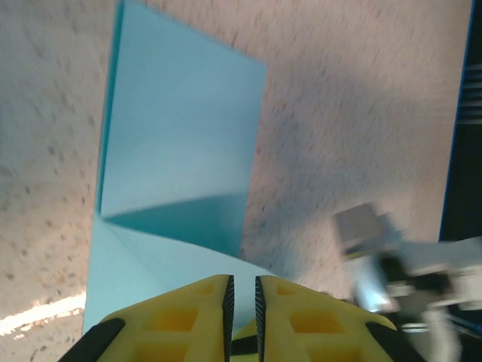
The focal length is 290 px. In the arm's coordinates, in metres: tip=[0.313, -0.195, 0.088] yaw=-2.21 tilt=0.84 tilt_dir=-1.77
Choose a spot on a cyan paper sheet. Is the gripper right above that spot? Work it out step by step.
Cyan paper sheet: at (181, 128)
Where the gripper would land: (136, 232)
Gap right in the picture ≈ 0.027 m
Gap up in the picture ≈ 0.052 m
Picture right, in the arm's axes = (cos(yaw), sin(yaw)) = (cos(-2.21), sin(-2.21)) = (-0.597, -0.803)
Picture up, in the arm's axes = (-sin(yaw), cos(yaw)) = (0.803, -0.597)
Move = gap right × picture right + gap up × picture up = 0.027 × (-0.597, -0.803) + 0.052 × (0.803, -0.597) = (0.026, -0.053) m
Target = tip + move = (0.313, -0.195) + (0.026, -0.053) = (0.339, -0.248) m
Length of the move = √(0.026² + (-0.053)²) = 0.059 m
Lined up (within 0.02 m)? 0.059 ≥ 0.02, so no
